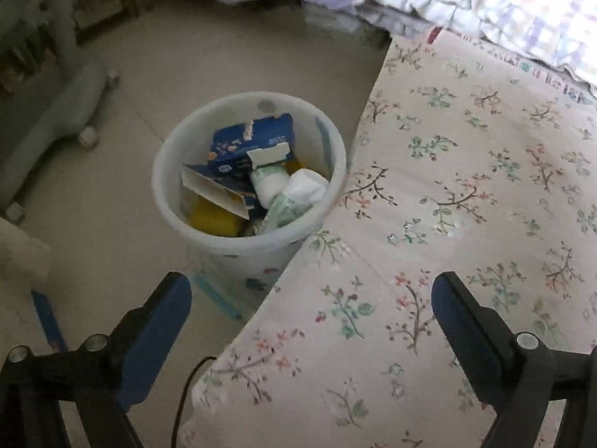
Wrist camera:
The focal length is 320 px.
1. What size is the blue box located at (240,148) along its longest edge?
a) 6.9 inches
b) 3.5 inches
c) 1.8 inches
b) 3.5 inches
